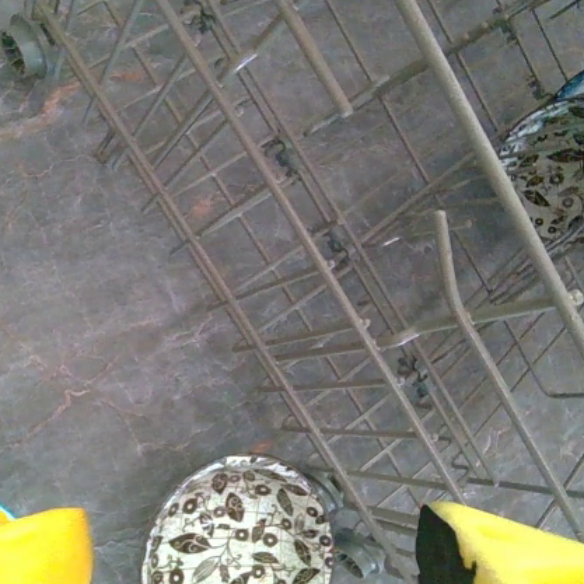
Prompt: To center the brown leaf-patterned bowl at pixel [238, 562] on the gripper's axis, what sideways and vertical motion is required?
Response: left 0.8 cm; down 20.9 cm

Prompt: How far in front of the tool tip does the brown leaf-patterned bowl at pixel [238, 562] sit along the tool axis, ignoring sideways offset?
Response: 17.6 cm

